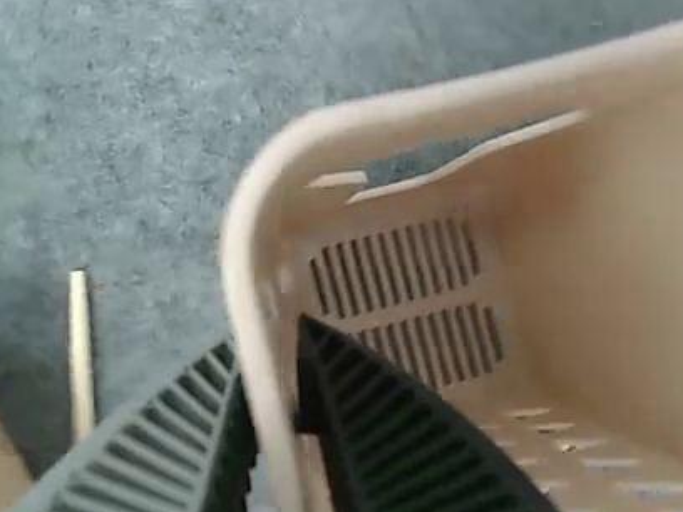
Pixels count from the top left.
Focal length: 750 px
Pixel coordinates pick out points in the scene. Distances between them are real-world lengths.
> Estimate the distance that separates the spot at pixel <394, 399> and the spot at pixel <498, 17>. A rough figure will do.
7 inches
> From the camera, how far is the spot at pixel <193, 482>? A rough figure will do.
4 inches
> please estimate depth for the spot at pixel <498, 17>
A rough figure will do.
10 inches
